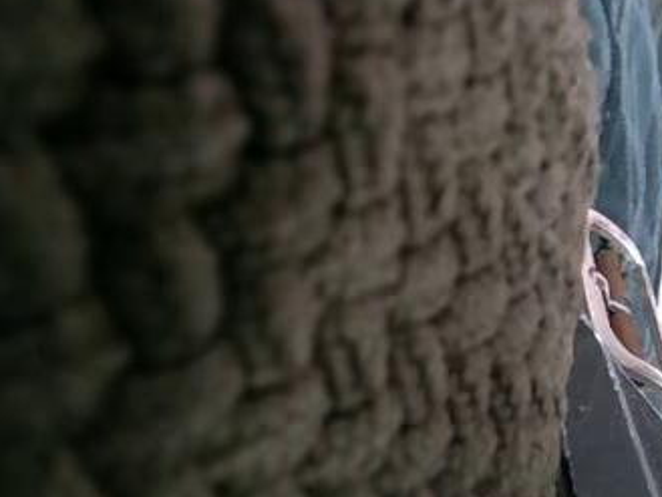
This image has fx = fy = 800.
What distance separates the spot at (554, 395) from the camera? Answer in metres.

0.062

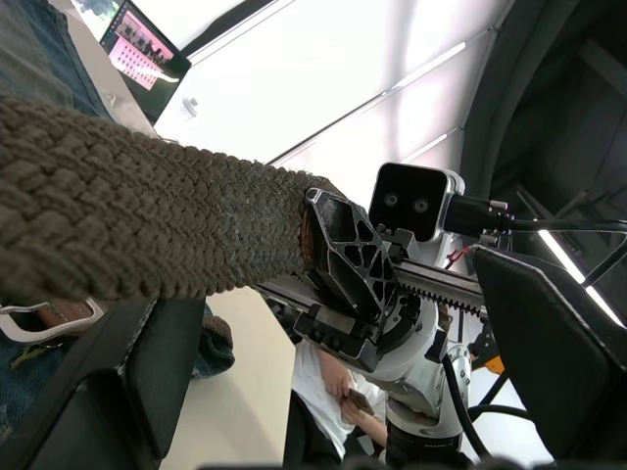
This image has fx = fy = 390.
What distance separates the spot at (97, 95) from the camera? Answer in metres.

0.474

